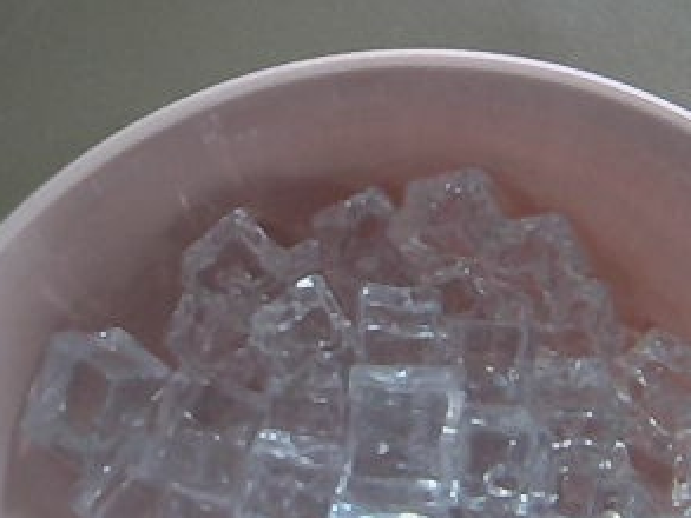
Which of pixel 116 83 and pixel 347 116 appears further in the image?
pixel 116 83

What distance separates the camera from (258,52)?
286 mm

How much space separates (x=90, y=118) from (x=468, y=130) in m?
0.12

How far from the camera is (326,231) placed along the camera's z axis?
252 millimetres

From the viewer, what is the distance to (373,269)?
250mm

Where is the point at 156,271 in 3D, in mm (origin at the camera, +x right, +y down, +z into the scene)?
(-43, 3, 247)

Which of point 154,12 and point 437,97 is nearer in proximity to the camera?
point 437,97

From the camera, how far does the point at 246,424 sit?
0.800ft

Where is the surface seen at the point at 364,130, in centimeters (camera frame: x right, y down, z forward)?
(0.4, -2.5, 21.5)

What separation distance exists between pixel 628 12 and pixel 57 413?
0.18 meters

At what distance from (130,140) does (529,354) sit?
10.7 cm

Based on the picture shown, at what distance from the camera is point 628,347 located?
255 mm

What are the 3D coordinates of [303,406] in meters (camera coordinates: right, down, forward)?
(-0.010, 0.032, 0.243)

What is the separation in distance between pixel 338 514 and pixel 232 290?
2.11 inches

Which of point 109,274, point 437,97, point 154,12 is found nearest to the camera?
point 437,97

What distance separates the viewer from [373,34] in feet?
0.94

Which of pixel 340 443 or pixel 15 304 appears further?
pixel 340 443

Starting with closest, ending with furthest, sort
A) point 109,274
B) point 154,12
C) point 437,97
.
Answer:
point 437,97 → point 109,274 → point 154,12

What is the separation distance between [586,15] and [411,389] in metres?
0.12

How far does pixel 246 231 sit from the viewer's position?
24.7 centimetres

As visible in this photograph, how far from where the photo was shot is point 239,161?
0.710 feet

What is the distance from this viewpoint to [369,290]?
24.7 centimetres

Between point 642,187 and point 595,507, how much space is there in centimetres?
7.4
